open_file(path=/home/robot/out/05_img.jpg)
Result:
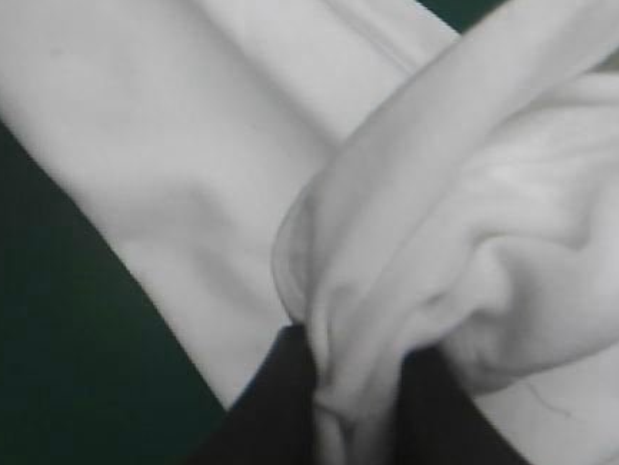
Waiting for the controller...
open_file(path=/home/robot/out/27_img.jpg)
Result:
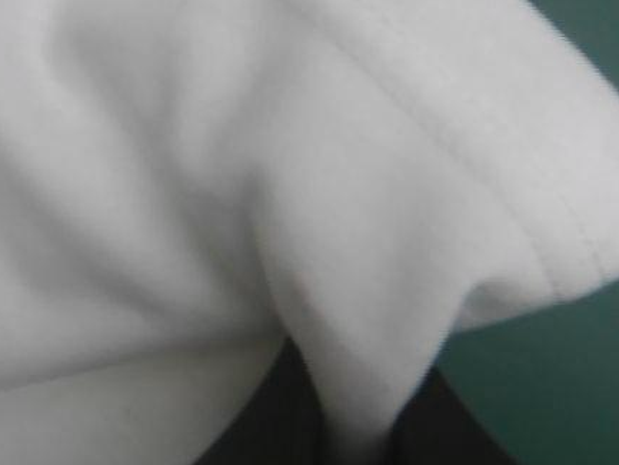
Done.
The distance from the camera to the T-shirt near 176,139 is 12.9 centimeters.
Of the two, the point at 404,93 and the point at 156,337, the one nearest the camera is the point at 404,93.
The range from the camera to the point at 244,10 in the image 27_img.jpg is 12.5 centimeters.
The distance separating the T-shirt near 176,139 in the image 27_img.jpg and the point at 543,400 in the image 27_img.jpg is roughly 11.1 centimeters.
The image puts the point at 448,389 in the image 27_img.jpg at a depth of 9.7 centimeters.
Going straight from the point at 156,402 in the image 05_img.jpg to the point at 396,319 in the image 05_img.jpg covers 19.1 centimeters.
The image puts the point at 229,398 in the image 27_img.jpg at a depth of 14.0 centimeters.
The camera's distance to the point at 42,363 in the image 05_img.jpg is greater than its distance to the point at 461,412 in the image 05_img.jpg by 21.1 centimeters.
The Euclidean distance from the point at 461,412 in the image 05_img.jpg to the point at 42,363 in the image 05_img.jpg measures 24.9 centimeters.
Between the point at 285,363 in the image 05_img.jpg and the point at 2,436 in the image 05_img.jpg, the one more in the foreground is the point at 285,363 in the image 05_img.jpg.
